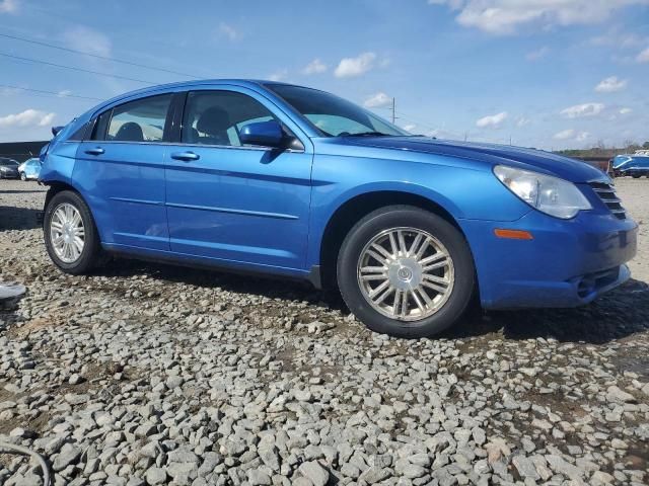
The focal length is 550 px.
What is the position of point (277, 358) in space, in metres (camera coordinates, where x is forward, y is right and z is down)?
(3.14, -0.27, 0.66)

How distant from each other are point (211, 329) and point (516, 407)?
195 cm

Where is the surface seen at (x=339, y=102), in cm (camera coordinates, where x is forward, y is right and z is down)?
(466, 12, -119)

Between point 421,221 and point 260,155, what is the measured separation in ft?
4.06

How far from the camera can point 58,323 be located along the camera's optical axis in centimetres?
372

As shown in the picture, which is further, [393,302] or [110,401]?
[393,302]

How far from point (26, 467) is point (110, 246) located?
2.88 m

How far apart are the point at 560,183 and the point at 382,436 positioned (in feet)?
5.96

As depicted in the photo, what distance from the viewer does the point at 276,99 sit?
157 inches

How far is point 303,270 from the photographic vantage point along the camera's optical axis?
3738mm

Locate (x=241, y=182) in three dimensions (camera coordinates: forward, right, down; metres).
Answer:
(3.85, -0.58, -0.42)

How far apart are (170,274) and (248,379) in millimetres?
2479

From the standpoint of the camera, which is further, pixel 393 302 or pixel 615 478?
pixel 393 302

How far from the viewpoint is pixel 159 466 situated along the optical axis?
2082 millimetres

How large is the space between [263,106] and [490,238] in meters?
1.91

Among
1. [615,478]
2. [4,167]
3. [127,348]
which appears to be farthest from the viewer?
[4,167]

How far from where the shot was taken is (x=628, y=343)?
131 inches

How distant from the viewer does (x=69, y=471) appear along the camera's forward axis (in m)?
2.06

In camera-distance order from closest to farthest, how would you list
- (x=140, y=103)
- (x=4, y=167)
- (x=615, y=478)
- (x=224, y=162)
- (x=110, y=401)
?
(x=615, y=478) → (x=110, y=401) → (x=224, y=162) → (x=140, y=103) → (x=4, y=167)

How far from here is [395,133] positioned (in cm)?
454

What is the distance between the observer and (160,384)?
9.11 feet

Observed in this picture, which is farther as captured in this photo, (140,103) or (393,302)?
(140,103)

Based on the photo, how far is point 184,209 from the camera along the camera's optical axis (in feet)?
13.7
